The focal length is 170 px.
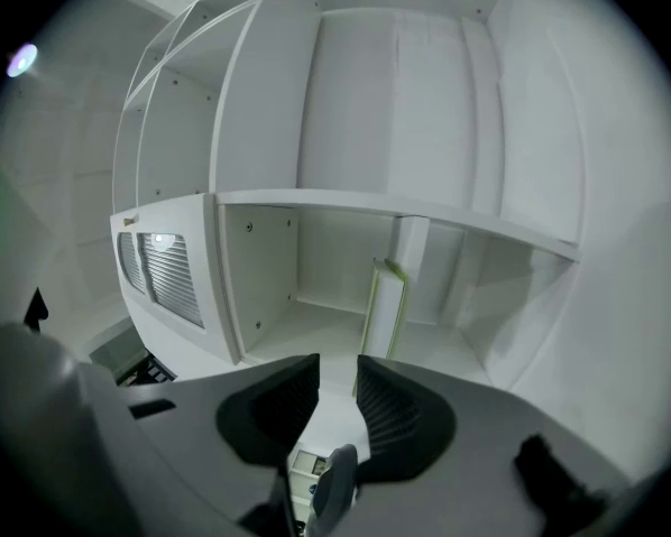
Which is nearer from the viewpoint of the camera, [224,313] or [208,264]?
[208,264]

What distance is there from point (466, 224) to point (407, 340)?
298 millimetres

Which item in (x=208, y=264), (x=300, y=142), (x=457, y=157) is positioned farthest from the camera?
(x=300, y=142)

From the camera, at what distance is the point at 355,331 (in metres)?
0.369

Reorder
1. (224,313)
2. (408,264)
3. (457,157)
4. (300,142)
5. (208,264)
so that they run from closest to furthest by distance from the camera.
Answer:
1. (408,264)
2. (208,264)
3. (224,313)
4. (457,157)
5. (300,142)

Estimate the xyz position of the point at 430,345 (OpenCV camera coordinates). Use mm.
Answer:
(211, 172, 329)

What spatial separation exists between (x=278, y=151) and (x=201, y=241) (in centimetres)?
23.5

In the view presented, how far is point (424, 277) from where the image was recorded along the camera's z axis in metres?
0.388

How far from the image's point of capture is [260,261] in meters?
0.290

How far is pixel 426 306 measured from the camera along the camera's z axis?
0.405 meters

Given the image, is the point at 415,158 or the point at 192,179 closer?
the point at 415,158

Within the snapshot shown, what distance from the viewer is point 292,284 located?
0.435 meters

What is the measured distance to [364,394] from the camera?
0.088 m

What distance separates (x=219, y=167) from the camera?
181 millimetres

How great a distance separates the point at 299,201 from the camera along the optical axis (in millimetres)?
168

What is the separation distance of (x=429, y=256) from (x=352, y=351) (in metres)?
0.276

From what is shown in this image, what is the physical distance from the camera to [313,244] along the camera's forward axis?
427 mm

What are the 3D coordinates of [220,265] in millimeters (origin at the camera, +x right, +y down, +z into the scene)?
(-166, -5, 218)

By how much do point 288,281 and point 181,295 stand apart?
240 millimetres

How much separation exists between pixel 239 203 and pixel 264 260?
0.430 ft

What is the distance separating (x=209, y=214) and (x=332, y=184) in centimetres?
28.5

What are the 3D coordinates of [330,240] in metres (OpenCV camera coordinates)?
(-0.012, -0.069, 0.414)
